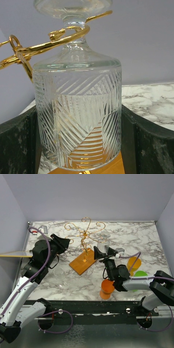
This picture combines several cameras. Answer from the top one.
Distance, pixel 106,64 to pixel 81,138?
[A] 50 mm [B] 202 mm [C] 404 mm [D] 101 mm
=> [A]
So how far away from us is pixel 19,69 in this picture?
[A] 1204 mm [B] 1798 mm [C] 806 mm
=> [C]
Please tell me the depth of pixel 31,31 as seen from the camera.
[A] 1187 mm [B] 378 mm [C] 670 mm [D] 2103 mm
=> [C]
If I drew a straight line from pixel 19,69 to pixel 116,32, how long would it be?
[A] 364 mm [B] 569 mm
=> [B]
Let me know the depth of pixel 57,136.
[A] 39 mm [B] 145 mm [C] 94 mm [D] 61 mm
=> [C]
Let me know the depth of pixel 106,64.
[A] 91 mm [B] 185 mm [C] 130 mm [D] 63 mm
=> [A]
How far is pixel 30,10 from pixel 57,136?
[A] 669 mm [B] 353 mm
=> [A]
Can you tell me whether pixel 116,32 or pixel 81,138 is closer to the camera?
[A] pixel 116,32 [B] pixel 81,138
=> [B]
